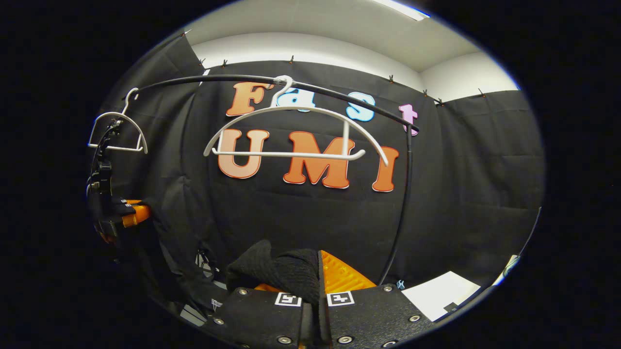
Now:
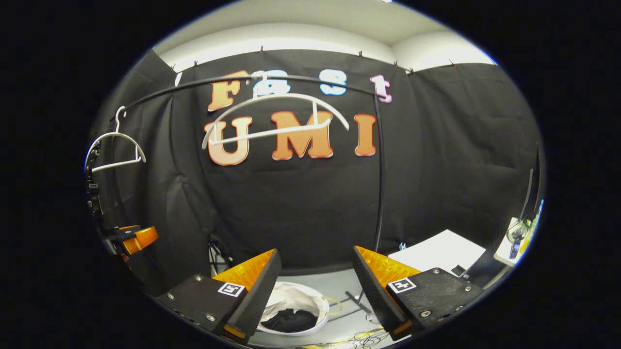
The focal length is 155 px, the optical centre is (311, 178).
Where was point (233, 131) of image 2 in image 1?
[247, 142]
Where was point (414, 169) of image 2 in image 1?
[429, 209]
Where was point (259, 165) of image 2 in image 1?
[268, 185]
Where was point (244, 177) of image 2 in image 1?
[250, 193]
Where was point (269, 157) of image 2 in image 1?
[280, 178]
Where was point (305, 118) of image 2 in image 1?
[325, 143]
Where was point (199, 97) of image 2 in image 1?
[221, 100]
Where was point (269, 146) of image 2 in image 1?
[282, 166]
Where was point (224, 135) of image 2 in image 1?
[237, 145]
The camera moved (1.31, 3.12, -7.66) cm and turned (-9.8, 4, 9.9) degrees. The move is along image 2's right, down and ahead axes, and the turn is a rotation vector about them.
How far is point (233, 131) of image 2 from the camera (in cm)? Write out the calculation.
In image 1: (247, 142)
Lens distortion: too large to triangulate
Depth by eye ≈ 85.3 cm
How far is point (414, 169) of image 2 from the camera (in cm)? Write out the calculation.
In image 1: (429, 209)
Lens distortion: too large to triangulate
Depth by eye ≈ 110.6 cm
